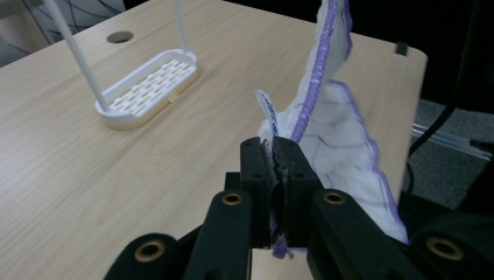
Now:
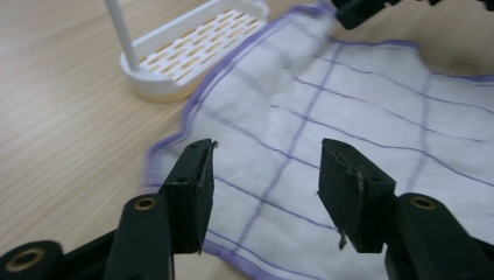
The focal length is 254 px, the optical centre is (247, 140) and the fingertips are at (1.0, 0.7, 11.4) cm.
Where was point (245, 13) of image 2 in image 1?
[182, 61]
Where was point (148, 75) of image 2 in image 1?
[115, 112]
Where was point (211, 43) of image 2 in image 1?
[158, 86]
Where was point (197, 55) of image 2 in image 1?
[149, 95]
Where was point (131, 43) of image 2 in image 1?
[101, 93]
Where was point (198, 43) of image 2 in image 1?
[149, 87]
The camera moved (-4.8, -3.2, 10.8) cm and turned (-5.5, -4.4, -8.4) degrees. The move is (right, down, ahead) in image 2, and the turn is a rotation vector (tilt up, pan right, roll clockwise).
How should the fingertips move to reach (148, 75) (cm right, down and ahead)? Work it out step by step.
In image 1: (115, 112)
Lens distortion: small
Corrected for the turn = (115, 112) rotated by (5.5, 4.4, 8.4) degrees = (144, 71)
Parallax in x = 144 − 148 = -4 px, too small to triangulate
Depth ≈ 19.7 cm
Right of the camera = (x − centre x) × depth / focal length = (148 − 247) × 19.7 / 254 = -7.7 cm
Down from the camera = (y − centre y) × depth / focal length = (75 − 140) × 19.7 / 254 = -5.0 cm
Offset = (right, down, depth) − fingertips = (-7.7, -5.0, 19.7) − (1.0, 0.7, 11.4) = (-8.7, -5.7, 8.3) cm
Is that point where the fingertips would close? no
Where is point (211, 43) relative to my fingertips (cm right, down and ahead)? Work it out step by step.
In image 1: (158, 86)
Lens distortion: small
Corrected for the turn = (158, 86) rotated by (5.5, 4.4, 8.4) degrees = (188, 50)
Parallax in x = 188 − 211 = -23 px
Pixels from centre = 188 − 247 = -59 px
Depth = (focal length × move right − pixels from centre × move ahead) / parallax = (254 × (-4.8) − (-59) × 10.8) / (-23) = (-1219.2 − (-637.2)) / (-23) = -582 / (-23) = 25.3 cm
Right of the camera = (x − centre x) × depth / focal length = (211 − 247) × 25.3 / 254 = -3.6 cm
Down from the camera = (y − centre y) × depth / focal length = (43 − 140) × 25.3 / 254 = -9.7 cm
Offset = (right, down, depth) − fingertips = (-3.6, -9.7, 25.3) − (1.0, 0.7, 11.4) = (-4.6, -10.4, 13.9) cm
Is that point where the fingertips would close? no
